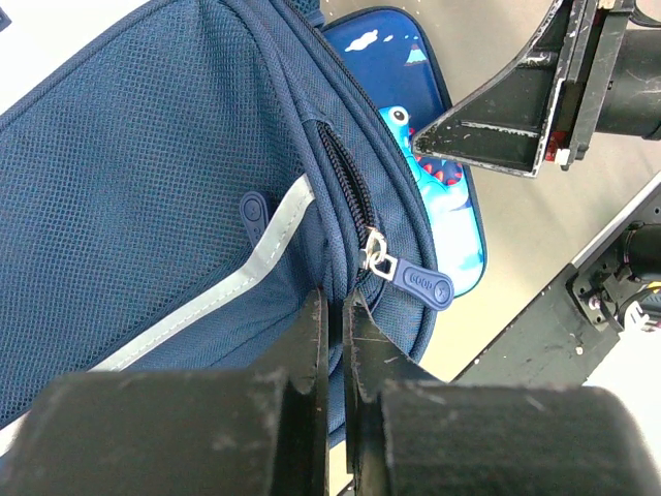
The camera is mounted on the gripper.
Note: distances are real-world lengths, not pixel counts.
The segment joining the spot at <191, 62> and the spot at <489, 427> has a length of 17 centimetres.
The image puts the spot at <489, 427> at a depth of 3 centimetres.
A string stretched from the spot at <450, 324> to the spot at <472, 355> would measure 4 centimetres.
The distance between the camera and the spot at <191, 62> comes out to 16 centimetres.
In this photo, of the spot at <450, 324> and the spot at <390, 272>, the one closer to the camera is the spot at <390, 272>.
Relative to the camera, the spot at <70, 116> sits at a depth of 17 centimetres.
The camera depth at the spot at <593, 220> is 43 centimetres.
